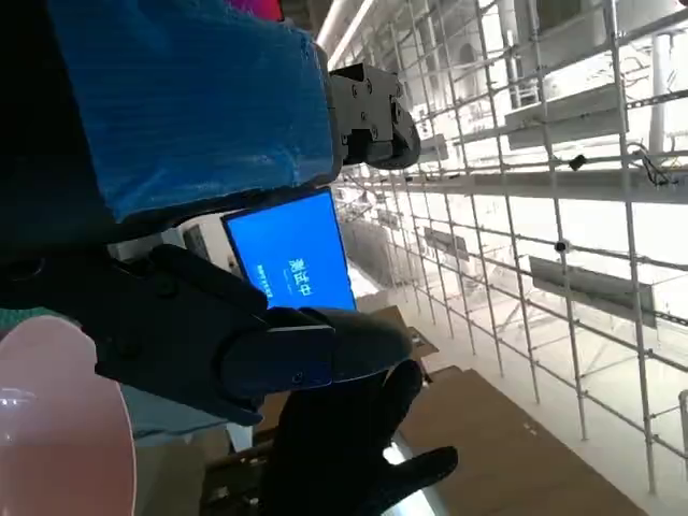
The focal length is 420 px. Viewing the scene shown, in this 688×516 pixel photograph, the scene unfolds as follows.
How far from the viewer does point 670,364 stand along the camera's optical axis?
270.1cm

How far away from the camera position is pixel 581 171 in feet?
9.504

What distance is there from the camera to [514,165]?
11.303 ft

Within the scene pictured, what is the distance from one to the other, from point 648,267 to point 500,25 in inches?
84.24

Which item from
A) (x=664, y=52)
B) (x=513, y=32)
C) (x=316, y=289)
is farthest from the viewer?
(x=513, y=32)

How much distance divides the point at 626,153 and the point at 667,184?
319 millimetres

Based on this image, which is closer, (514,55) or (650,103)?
(650,103)

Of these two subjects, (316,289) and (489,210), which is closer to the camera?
(316,289)

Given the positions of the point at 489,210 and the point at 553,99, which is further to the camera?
the point at 489,210

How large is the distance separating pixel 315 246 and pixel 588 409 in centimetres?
295.4

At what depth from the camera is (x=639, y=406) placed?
9.520ft

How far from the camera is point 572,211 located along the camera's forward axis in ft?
10.385

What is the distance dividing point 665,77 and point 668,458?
233.7 centimetres

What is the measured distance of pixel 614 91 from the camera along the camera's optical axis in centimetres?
256.0

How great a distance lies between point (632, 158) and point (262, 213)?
2.349m

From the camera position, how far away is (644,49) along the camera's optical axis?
2.370m

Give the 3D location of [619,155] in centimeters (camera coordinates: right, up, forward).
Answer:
(173.0, 65.8, 260.6)

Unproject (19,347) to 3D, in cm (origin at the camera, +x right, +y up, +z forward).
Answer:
(-23.6, -6.4, 30.5)

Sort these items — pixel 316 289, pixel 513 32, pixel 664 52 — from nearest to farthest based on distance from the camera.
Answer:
1. pixel 316 289
2. pixel 664 52
3. pixel 513 32

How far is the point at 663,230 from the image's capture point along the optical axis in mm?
2528

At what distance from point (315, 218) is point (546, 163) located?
247.3cm

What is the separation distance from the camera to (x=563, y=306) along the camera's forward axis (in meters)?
3.559

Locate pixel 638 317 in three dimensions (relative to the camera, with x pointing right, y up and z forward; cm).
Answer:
(199.1, -38.4, 281.4)
